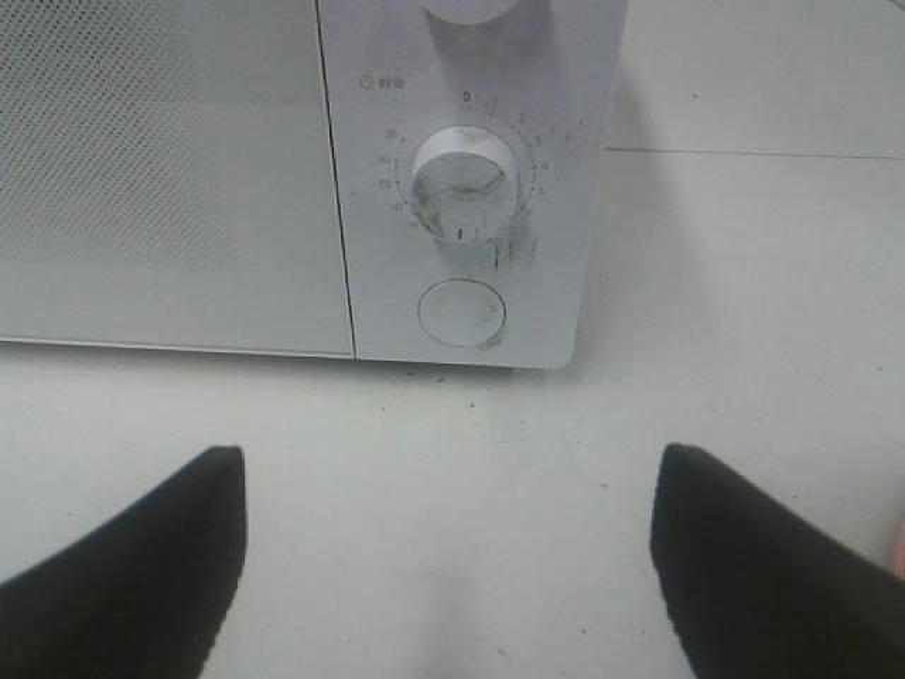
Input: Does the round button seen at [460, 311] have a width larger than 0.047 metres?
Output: No
